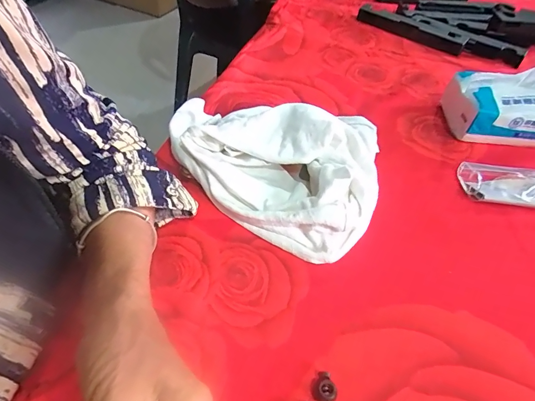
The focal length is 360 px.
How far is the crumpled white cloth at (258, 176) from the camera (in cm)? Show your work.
Opposite edges: (170, 149), (378, 149)
Actual size ~ 21.5 cm
Size in the image = 378 - 170 = 208 px
Distance from the camera = focal length * actual size / size in the image = 360 * 21.5 / 208 = 37.2 cm
